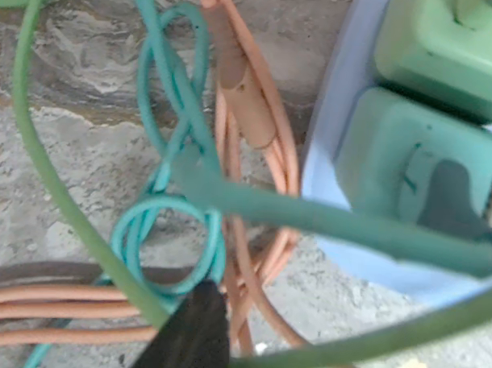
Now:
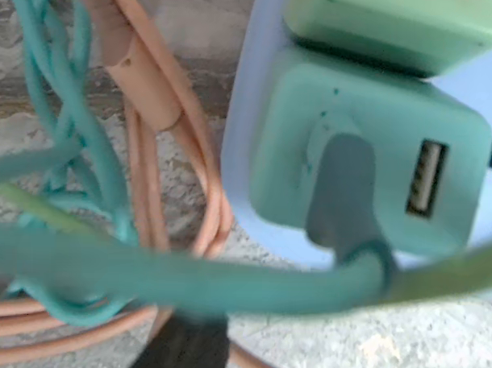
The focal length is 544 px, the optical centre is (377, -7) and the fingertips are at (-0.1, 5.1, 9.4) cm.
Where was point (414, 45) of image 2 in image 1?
[489, 96]
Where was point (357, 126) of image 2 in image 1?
[451, 156]
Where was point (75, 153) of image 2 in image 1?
[191, 159]
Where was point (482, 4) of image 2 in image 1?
out of view
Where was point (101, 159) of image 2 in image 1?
[211, 167]
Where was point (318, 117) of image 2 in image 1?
[414, 146]
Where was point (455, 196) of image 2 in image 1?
out of view
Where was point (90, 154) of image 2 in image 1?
[204, 161]
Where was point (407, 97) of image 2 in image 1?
[481, 138]
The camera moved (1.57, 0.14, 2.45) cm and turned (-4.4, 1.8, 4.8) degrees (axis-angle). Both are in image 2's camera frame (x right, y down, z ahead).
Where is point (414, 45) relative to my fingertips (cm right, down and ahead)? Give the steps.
Match in image 1: (489, 96)
Lens distortion: small
Corrected for the turn = (489, 96) rotated by (4.4, -1.8, -4.8) degrees = (477, 44)
Disparity in x = 477 - 414 = 63 px
Pixels from centre = 477 - 377 = 100 px
Depth = (focal length × move right - pixels from centre × move ahead) / disparity = (544 × 1.57 - 100 × 2.45) / 63 = (854.08 - 245) / 63 = 609.08 / 63 = 9.7 cm
Right of the camera = (x - centre x) × depth / focal length = (414 - 377) × 9.7 / 544 = 0.7 cm
Down from the camera = (y - centre y) × depth / focal length = (45 - (-7)) × 9.7 / 544 = 0.9 cm
Offset = (right, down, depth) - fingertips = (0.7, 0.9, 9.7) - (-0.1, 5.1, 9.4) = (0.8, -4.2, 0.3) cm
Is that point where the fingertips would close? no
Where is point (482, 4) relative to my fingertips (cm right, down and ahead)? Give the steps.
Match in image 1: out of view, so can't triangulate
Estimated depth ≈ 9.3 cm
Right of the camera = (x - centre x) × depth / focal length = (482 - 377) × 9.3 / 544 = 1.8 cm
Down from the camera = (y - centre y) × depth / focal length = (4 - (-7)) × 9.3 / 544 = 0.2 cm
Offset = (right, down, depth) - fingertips = (1.8, 0.2, 9.3) - (-0.1, 5.1, 9.4) = (1.9, -4.9, -0.1) cm
Is that point where the fingertips would close? no
